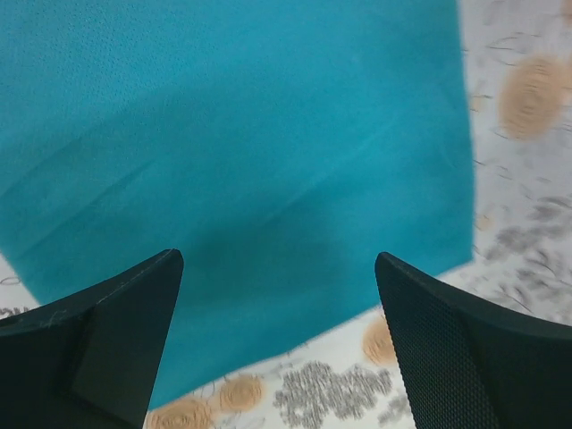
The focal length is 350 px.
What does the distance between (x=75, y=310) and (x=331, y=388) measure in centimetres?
20.1

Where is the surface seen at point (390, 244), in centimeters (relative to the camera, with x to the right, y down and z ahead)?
(6.7, 1.6, 21.1)

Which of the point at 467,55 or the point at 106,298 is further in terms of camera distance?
the point at 467,55

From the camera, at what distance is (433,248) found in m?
0.215

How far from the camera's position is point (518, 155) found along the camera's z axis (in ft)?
0.703

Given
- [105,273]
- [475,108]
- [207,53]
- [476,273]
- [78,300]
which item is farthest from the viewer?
[476,273]

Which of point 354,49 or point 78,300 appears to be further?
point 354,49

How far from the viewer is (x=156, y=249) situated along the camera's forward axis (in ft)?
0.590

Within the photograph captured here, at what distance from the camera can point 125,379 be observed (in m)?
0.099

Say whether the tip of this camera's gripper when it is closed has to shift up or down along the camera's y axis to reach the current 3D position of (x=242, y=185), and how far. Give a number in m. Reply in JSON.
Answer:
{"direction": "up", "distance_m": 0.034}

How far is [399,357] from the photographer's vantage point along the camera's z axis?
0.394 ft

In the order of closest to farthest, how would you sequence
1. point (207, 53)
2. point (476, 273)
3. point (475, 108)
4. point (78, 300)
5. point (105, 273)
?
1. point (78, 300)
2. point (207, 53)
3. point (105, 273)
4. point (475, 108)
5. point (476, 273)

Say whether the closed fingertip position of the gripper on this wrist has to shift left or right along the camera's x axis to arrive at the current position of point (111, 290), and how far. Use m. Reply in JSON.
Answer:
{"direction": "left", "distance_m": 0.046}

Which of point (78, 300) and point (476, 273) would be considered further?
point (476, 273)

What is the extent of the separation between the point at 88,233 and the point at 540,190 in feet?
0.890

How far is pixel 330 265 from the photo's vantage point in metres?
0.206

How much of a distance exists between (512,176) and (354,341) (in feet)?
0.478

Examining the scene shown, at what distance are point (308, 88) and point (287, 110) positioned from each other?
0.049ft

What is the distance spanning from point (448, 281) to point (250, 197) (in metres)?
0.147

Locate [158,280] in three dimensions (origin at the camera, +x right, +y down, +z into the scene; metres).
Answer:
(-0.043, 0.023, 0.126)

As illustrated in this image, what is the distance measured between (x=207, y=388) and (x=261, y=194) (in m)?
0.129

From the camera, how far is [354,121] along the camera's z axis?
183mm

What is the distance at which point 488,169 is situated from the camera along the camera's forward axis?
21.2 cm

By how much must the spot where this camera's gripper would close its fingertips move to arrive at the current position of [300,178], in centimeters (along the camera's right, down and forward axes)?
(1.3, -3.9, 3.6)

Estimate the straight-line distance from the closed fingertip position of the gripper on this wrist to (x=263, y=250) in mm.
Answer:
45

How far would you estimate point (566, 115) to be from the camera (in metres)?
0.213

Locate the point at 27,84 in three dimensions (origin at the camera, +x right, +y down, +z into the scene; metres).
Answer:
(-0.106, -0.056, 0.146)
